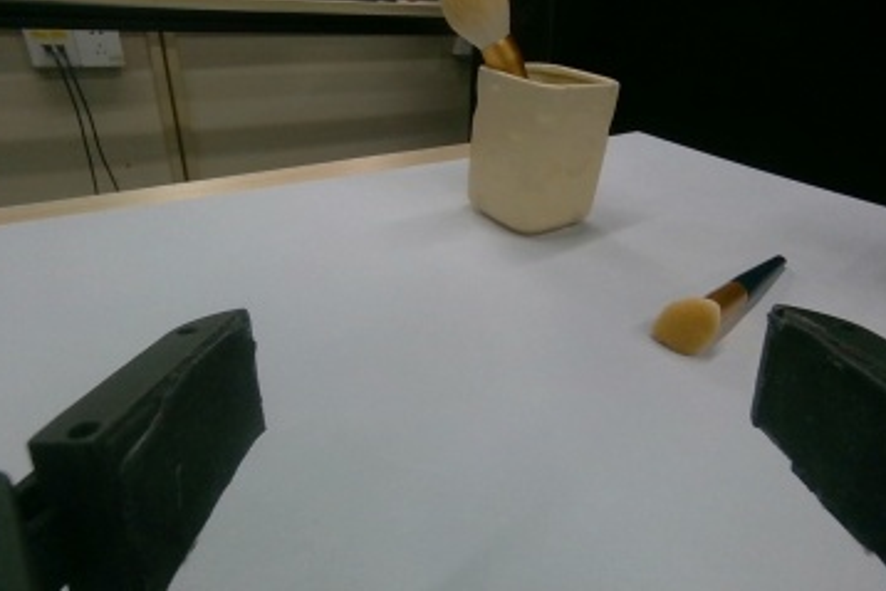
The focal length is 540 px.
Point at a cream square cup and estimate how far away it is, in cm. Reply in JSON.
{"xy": [545, 112], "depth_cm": 35.1}
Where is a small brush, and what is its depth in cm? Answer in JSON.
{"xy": [694, 320], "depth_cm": 28.4}
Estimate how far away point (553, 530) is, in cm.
19.0
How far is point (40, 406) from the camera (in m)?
0.218
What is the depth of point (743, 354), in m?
0.294
